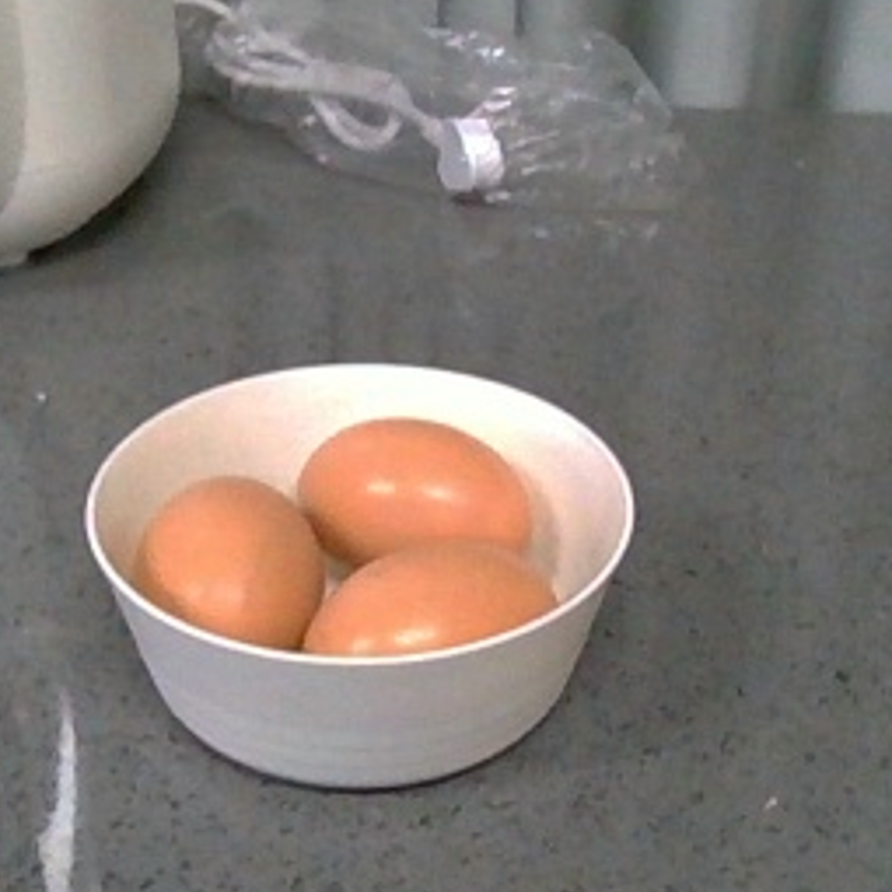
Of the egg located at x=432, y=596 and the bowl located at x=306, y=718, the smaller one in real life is the egg.
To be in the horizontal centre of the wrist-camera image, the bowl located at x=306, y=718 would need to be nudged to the right.
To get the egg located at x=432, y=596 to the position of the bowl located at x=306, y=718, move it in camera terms 24 mm to the left, 23 mm down and 10 mm back.
